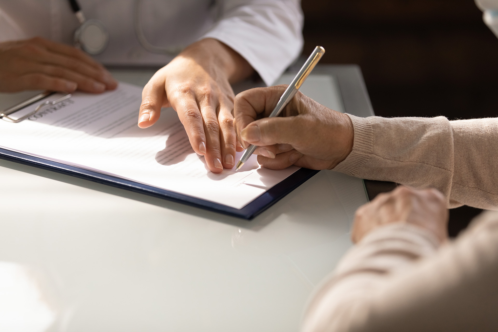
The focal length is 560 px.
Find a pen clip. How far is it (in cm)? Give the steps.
Pixel: (309, 69)
Endpoints: (296, 89), (323, 48)
Apparent span = sqrt((323 - 296)^2 + (89 - 48)^2) = 49 px
True span: about 3.9 cm
Depth = focal length * true span / apparent span = 560 * 3.9 / 49 = 44.6 cm
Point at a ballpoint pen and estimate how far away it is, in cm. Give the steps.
Pixel: (288, 95)
Endpoints: (236, 170), (322, 47)
Apparent span = sqrt((322 - 236)^2 + (170 - 47)^2) = 150 px
True span: about 11.9 cm
Depth = focal length * true span / apparent span = 560 * 11.9 / 150 = 44.4 cm
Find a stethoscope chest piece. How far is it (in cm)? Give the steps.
Pixel: (91, 36)
Endpoints: (81, 24), (103, 51)
Apparent span = sqrt((103 - 81)^2 + (51 - 24)^2) = 35 px
True span: about 4.4 cm
Depth = focal length * true span / apparent span = 560 * 4.4 / 35 = 70.4 cm
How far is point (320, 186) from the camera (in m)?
0.456
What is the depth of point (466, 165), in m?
0.466
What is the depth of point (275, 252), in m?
0.385
